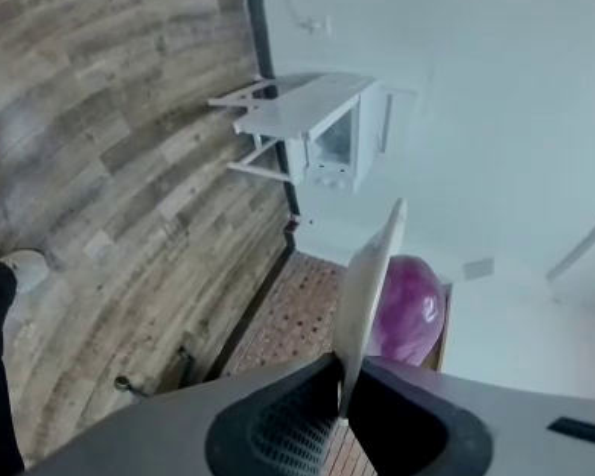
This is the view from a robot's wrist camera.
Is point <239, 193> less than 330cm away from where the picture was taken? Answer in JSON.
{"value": true}

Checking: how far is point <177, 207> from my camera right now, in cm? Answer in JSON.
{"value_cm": 100.2}

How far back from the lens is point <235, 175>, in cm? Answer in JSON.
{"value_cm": 126.0}

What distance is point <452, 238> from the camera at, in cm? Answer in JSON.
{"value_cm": 131.3}

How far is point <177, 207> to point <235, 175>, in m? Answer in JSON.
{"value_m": 0.383}

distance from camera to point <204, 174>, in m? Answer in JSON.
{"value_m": 1.079}

